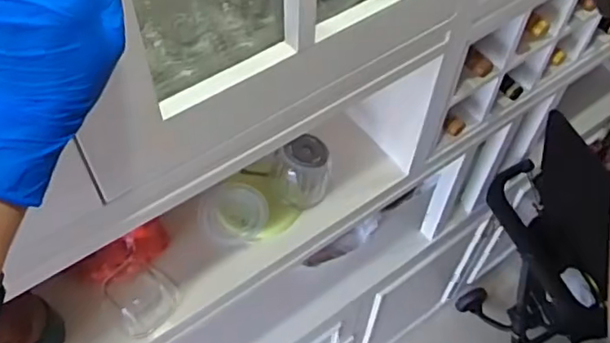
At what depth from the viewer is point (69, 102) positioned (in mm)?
360

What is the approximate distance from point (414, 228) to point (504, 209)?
208mm

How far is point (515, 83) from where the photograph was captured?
1.032 m

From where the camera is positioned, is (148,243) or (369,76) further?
(148,243)

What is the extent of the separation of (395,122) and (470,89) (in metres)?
0.129

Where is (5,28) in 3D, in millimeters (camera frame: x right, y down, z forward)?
(-162, -77, 326)

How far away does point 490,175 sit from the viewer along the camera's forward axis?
4.428ft

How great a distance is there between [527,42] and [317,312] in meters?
0.732

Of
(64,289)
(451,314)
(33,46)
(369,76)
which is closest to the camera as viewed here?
(33,46)

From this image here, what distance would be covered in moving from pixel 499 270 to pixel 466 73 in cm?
139.6

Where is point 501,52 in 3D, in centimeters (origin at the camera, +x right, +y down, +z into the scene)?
(30.0, -18.2, 92.3)

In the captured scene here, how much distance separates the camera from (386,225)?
1381 millimetres

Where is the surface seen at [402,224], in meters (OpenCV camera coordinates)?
(0.226, 0.124, 1.397)

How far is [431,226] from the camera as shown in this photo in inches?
54.84

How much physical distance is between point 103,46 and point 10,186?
3.86 inches

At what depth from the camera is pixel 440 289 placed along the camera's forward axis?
2.156m

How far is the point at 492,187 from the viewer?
1.372m

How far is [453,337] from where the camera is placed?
215.9 centimetres

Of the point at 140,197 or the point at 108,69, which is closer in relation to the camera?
the point at 108,69

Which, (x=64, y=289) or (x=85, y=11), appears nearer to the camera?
(x=85, y=11)

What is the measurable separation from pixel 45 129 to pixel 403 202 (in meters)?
1.109

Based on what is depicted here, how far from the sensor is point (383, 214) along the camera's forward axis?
4.511ft

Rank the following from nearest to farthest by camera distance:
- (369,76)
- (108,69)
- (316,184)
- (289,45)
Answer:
1. (108,69)
2. (289,45)
3. (369,76)
4. (316,184)
